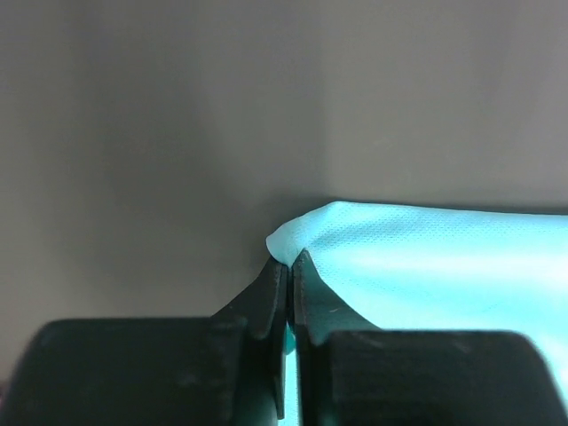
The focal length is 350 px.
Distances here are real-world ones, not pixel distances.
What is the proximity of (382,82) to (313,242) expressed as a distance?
6.8 centimetres

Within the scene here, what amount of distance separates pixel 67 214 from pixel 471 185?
6.59 inches

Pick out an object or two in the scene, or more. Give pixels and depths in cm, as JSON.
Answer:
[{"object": "teal cloth", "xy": [425, 257], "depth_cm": 14.7}]

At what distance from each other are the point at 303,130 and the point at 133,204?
7.2 centimetres

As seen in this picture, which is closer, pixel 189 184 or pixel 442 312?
pixel 189 184

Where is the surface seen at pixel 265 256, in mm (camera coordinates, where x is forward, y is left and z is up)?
(149, 10, -18)

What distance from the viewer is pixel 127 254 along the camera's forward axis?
0.14 metres

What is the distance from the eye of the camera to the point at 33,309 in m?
0.14

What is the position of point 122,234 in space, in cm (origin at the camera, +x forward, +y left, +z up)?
(13.8, 6.6, -0.8)

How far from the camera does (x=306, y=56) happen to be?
125mm

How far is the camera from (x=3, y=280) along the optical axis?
5.41 inches

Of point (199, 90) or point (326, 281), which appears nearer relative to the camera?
point (199, 90)

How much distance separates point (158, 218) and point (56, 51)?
0.07m

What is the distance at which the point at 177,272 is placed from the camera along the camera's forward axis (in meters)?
0.15

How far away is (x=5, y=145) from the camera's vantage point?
0.398 ft

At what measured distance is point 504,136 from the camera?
146mm

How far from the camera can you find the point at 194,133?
129 mm

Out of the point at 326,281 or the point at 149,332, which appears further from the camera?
the point at 326,281
